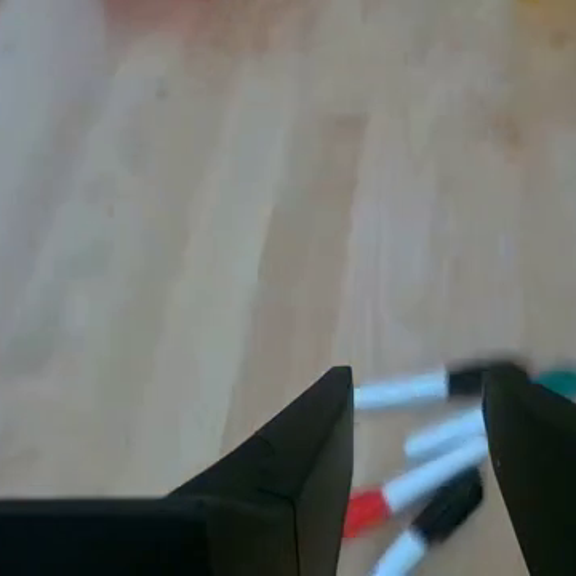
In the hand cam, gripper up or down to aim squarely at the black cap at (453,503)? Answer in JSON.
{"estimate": "down"}
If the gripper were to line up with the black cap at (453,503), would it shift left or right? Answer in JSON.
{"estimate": "right"}
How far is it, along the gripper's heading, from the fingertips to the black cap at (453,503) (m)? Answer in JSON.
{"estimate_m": 0.079}
